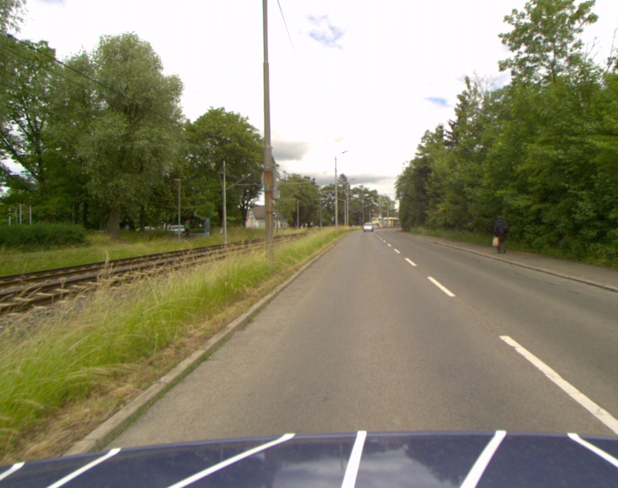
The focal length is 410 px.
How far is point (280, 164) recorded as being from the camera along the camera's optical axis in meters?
64.8

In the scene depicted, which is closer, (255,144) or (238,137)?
(238,137)

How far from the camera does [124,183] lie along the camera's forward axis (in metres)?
35.6

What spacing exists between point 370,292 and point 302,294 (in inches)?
62.6

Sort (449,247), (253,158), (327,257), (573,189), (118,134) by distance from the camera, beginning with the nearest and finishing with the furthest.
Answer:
(573,189)
(327,257)
(449,247)
(118,134)
(253,158)

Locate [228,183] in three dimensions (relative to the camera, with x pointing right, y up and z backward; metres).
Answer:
(-9.26, 7.25, -50.85)

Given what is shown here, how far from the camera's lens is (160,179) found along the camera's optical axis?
38217 millimetres

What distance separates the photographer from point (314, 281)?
11907 millimetres

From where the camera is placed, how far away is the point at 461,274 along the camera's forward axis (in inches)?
480

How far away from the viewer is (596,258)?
12.0 meters

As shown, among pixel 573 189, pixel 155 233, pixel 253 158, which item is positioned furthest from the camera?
pixel 253 158

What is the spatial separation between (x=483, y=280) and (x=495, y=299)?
9.85 ft

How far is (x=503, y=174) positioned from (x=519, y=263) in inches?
429

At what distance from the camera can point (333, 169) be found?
42.1 m

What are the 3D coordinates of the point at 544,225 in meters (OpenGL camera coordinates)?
(10.08, 0.74, -16.29)

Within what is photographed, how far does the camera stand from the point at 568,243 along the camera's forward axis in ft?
44.6

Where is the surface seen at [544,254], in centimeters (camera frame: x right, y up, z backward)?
(956, -44, -1552)

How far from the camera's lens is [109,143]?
34301 millimetres

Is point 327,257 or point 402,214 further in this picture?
point 402,214

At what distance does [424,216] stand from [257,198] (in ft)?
92.6

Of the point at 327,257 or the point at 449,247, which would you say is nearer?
the point at 327,257

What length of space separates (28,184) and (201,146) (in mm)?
17221

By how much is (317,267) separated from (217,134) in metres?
41.6
